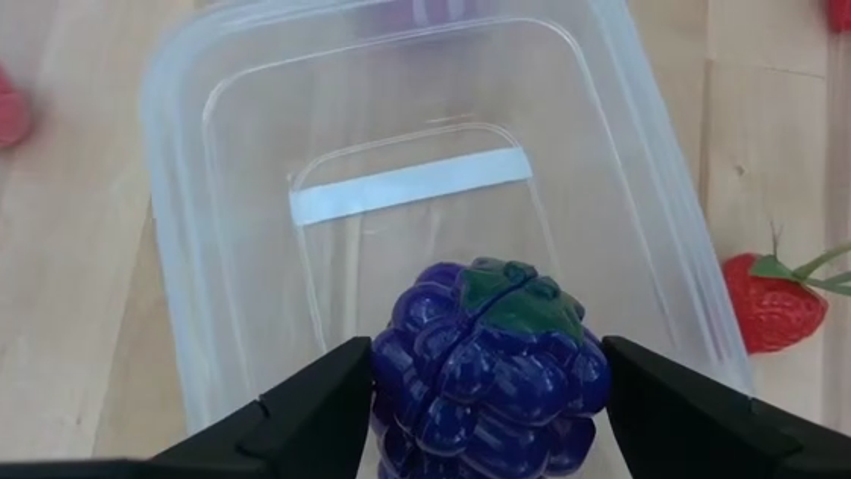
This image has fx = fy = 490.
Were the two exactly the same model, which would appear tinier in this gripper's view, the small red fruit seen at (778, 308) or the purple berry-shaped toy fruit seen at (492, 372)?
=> the small red fruit
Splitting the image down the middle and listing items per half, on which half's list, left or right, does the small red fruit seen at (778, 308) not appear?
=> left
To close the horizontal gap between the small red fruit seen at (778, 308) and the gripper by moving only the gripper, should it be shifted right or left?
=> right
